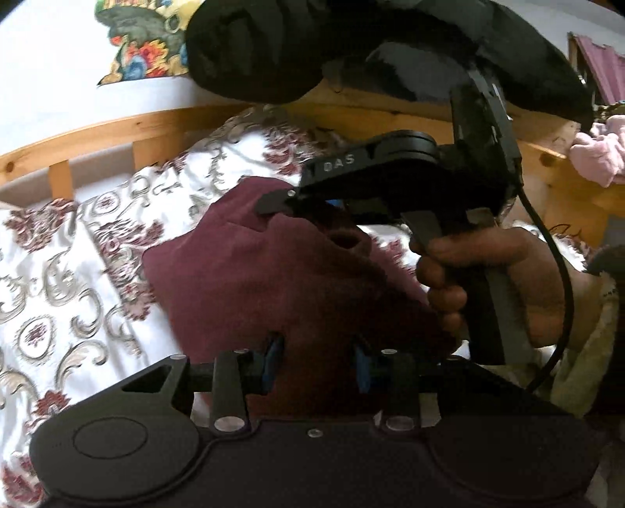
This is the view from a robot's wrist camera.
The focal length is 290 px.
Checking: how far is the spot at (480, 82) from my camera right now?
Approx. 5.2in
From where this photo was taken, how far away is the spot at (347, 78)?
Approx. 18.1in
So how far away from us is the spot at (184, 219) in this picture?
Approx. 15.0in
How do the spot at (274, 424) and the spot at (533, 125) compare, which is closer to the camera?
The spot at (274, 424)
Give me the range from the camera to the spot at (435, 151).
Approx. 5.6in
